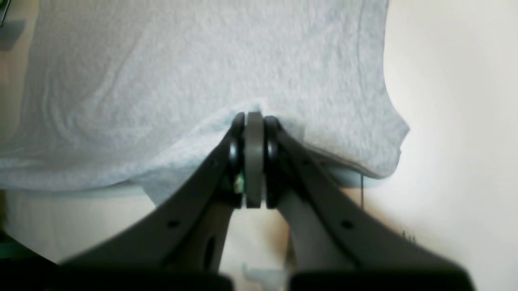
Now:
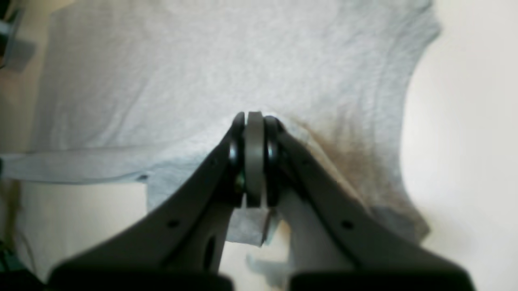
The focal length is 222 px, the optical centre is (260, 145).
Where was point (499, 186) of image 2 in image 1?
[467, 88]
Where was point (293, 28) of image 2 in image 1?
out of view
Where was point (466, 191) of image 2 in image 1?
[440, 95]
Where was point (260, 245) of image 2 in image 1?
hidden
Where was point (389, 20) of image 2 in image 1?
out of view
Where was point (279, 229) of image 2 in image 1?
hidden
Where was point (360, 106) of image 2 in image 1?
[347, 34]
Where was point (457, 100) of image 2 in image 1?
[431, 18]
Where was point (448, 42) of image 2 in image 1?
out of view
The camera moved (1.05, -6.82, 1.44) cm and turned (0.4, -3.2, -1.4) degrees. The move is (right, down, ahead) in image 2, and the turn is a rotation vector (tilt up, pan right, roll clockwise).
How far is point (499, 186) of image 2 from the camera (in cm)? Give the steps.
Same point in image 1: (467, 88)
Lens distortion: too large to triangulate
Estimated depth ~ 14.9 cm
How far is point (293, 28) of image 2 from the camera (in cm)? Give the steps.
Same point in image 1: out of view, so can't triangulate
Estimated depth ~ 22.2 cm
